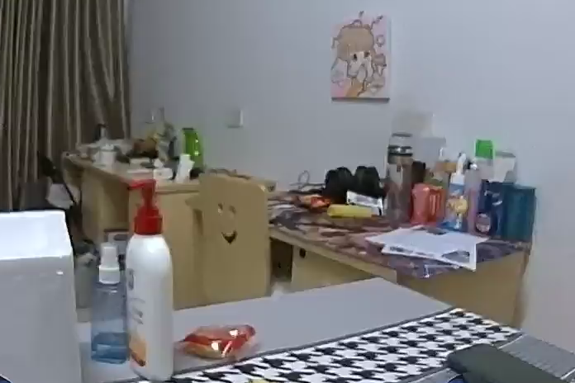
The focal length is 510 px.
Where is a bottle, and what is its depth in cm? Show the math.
Position in the image: (149, 263)
Edge pixels: (146, 181), (152, 379)
Apparent size = sqrt((152 - 146)**2 + (379 - 181)**2) = 198 px
Real size ~ 19.5 cm
Distance from the camera = focal length * real size / apparent size = 510 * 19.5 / 198 = 50.2 cm
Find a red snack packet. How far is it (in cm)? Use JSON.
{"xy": [213, 341], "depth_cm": 54.8}
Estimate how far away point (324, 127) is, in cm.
193.9
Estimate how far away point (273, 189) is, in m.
2.26
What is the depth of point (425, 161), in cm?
144.9
